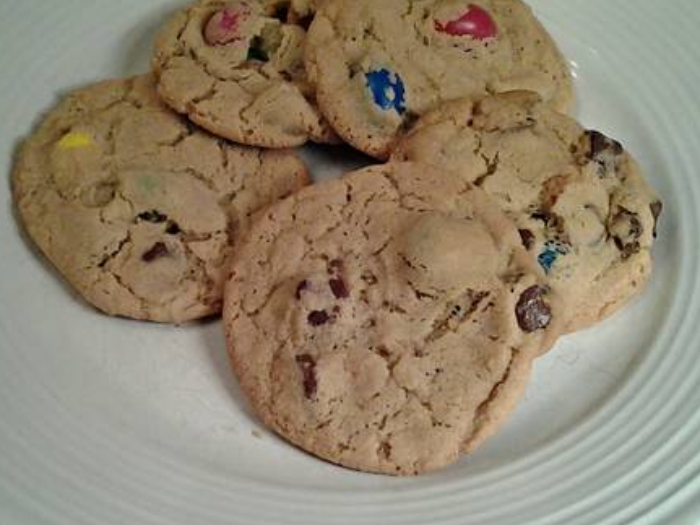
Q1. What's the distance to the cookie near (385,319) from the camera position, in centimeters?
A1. about 37.1 centimeters

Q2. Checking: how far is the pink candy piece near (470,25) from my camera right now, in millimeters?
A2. about 415 millimeters

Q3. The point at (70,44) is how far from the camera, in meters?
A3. about 0.434 meters

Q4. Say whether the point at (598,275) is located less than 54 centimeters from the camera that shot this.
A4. yes

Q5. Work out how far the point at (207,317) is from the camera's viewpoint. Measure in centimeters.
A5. about 38.9 centimeters

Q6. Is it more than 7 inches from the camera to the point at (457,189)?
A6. yes

